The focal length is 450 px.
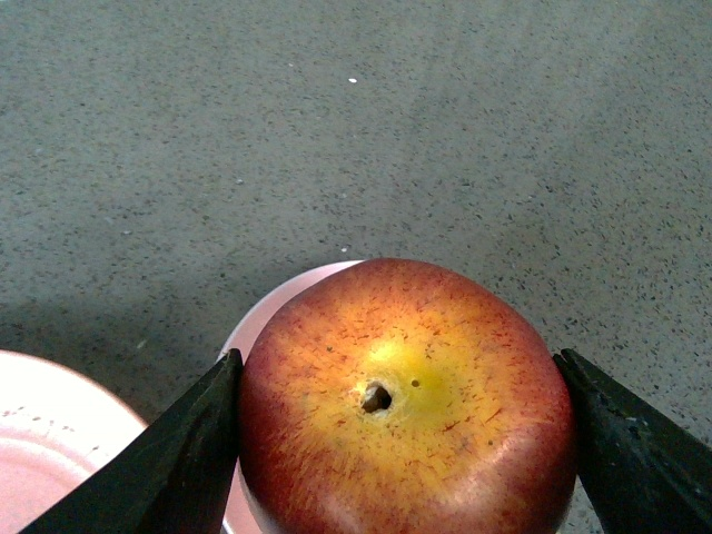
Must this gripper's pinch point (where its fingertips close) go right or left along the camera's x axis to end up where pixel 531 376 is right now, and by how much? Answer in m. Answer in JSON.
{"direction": "right", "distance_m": 0.024}

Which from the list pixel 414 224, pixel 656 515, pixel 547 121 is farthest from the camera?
pixel 547 121

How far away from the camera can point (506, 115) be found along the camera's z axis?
0.950 ft

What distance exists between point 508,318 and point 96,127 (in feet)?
0.881

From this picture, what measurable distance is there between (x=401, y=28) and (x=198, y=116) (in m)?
0.163

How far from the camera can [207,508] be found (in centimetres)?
8.0

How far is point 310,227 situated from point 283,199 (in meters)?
0.024

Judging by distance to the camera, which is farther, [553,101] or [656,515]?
[553,101]

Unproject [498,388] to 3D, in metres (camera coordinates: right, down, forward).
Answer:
(0.026, 0.021, 0.079)

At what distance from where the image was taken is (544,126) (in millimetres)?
288

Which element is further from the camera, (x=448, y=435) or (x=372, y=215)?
(x=372, y=215)

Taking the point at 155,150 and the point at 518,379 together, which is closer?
the point at 518,379

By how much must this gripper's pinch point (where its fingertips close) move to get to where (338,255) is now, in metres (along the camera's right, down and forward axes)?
(-0.018, -0.031, 0.131)

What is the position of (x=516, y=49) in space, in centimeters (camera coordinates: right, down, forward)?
(11.8, -16.4, 32.2)

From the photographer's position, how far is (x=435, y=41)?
1.047ft

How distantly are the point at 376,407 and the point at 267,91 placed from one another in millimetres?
255

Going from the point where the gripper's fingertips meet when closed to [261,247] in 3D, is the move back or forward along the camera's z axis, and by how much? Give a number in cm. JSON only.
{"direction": "forward", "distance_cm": 12.9}

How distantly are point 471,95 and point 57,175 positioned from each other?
0.256 meters

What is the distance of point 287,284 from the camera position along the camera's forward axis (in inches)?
6.94

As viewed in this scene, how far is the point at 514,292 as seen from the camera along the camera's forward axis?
23.0cm

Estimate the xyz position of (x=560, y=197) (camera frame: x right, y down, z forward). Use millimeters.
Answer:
(121, -45, 261)

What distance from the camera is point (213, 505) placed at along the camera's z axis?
0.082 meters

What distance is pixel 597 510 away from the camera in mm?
84

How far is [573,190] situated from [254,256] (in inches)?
7.50

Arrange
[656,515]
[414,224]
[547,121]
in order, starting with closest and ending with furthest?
[656,515] → [414,224] → [547,121]

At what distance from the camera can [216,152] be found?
0.258 m

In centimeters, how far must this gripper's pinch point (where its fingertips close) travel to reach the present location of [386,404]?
2.1
